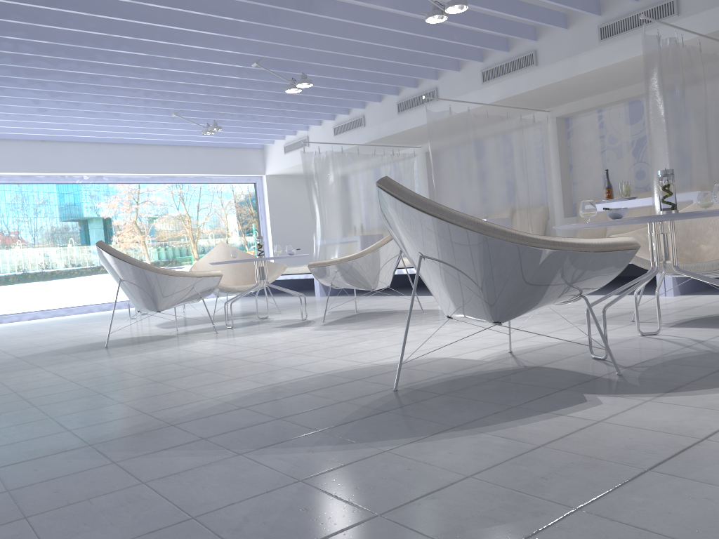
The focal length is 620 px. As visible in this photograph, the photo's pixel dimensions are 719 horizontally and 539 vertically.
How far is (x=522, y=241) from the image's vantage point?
1.92 metres

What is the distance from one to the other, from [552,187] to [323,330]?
4.21m

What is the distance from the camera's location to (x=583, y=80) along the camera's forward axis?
613 cm

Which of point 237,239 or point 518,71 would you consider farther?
point 237,239

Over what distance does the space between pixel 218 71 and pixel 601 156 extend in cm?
432

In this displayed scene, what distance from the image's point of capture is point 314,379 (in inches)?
100

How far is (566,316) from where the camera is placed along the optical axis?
3790 millimetres

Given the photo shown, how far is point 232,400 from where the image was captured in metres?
2.28

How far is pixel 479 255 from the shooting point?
6.60ft

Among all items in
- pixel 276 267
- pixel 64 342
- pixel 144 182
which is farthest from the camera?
pixel 144 182

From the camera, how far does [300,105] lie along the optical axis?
8.22 metres

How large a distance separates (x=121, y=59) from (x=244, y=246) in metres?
6.75

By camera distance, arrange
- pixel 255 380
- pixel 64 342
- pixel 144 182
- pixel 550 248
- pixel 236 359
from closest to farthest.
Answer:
pixel 550 248 < pixel 255 380 < pixel 236 359 < pixel 64 342 < pixel 144 182

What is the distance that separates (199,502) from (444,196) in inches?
205

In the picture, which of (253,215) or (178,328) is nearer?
(178,328)

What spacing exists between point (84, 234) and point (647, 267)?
959 cm

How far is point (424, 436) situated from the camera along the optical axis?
1635 millimetres

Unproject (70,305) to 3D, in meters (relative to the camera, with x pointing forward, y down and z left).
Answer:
(10.37, 0.60, 4.81)

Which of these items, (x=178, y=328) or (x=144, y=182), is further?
(x=144, y=182)

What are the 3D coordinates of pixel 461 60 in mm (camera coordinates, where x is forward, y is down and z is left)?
(7019, -2355, -1152)

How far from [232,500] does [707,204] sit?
2.31m

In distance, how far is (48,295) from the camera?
10.2 meters

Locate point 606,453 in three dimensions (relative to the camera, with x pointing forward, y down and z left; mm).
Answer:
(1388, 409, -550)
